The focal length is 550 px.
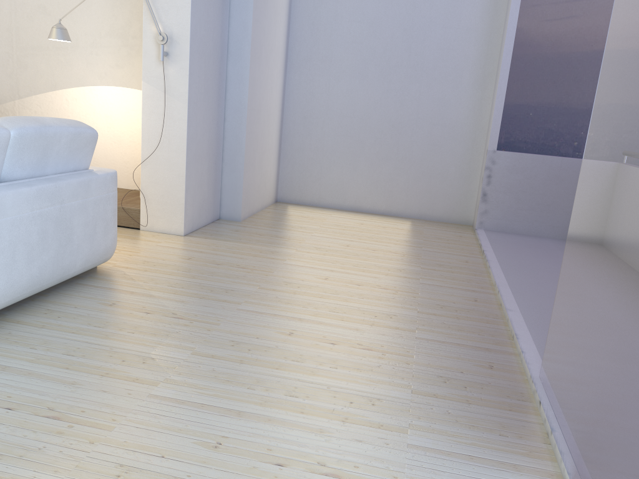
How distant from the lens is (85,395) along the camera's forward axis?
6.19 feet

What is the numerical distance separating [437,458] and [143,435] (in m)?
0.91

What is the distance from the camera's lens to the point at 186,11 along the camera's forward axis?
12.3 feet

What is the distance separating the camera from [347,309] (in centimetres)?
293

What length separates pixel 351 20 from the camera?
5.35 m

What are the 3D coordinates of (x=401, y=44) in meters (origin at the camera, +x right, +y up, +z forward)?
(0.79, 1.87, 5.31)

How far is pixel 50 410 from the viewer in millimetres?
1787

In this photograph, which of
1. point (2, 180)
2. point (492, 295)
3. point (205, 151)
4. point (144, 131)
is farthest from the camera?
point (205, 151)

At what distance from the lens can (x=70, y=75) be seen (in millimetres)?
4768

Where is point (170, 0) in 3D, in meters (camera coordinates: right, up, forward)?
(-1.01, 1.62, 3.75)

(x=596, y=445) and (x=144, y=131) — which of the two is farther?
(x=144, y=131)

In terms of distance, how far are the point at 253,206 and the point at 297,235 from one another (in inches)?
31.0

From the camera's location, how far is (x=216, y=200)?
4.66m

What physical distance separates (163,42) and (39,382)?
8.47 feet

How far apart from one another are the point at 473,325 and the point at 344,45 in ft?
11.5

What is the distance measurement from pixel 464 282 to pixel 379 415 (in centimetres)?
185

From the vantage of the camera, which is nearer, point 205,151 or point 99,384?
point 99,384

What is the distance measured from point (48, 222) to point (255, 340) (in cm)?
112

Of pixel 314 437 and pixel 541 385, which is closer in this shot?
pixel 314 437

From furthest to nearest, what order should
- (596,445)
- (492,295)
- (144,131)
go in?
(144,131) > (492,295) > (596,445)

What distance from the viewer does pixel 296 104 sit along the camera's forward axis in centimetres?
563

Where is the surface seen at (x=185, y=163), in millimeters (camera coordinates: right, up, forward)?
(-962, 549, 3978)

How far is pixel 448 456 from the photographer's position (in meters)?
1.74
